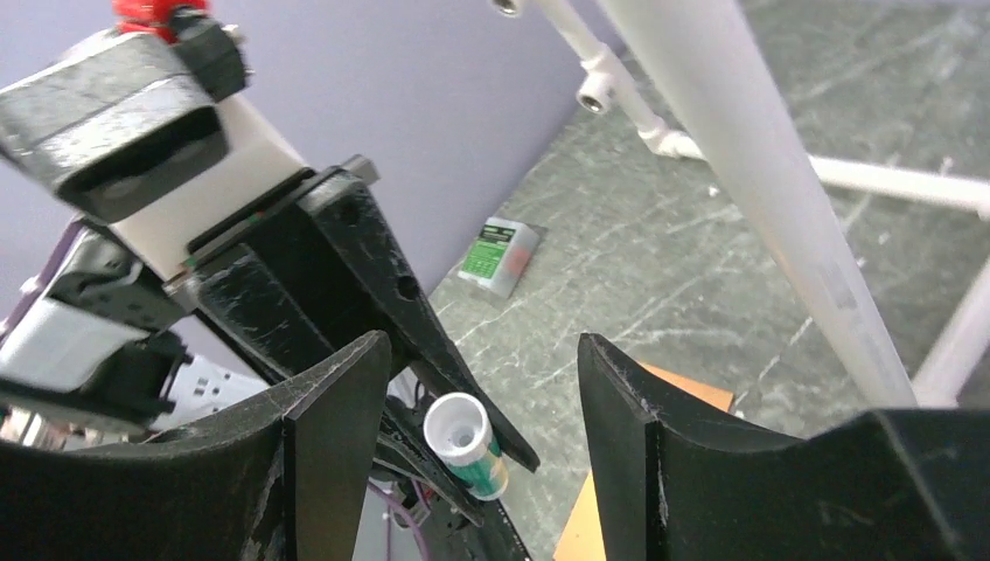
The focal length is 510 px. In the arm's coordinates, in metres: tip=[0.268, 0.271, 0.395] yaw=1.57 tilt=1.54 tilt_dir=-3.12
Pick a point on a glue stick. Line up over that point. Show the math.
Glue stick: pixel (462, 441)
Where the gripper would land: (821, 538)
Gap right in the image ≈ -0.029 m
Gap up in the image ≈ -0.017 m, after correcting for the viewing angle (in raw pixels, the point is above the landing spot)
Image right, in the arm's axes = (cos(yaw), sin(yaw)) = (cos(1.57), sin(1.57)) = (0.001, 1.000)
Image up, in the arm's axes = (-sin(yaw), cos(yaw)) = (-1.000, 0.001)
Move = gap right × image right + gap up × image up = -0.029 × (0.001, 1.000) + (-0.017) × (-1.000, 0.001) = (0.017, -0.029) m
Target = tip + move = (0.268, 0.271) + (0.017, -0.029) = (0.285, 0.242) m
Distance to move = √(0.017² + (-0.029)²) = 0.034 m
Lined up before moving (within 0.02 m)? 0.034 ≥ 0.02, so no
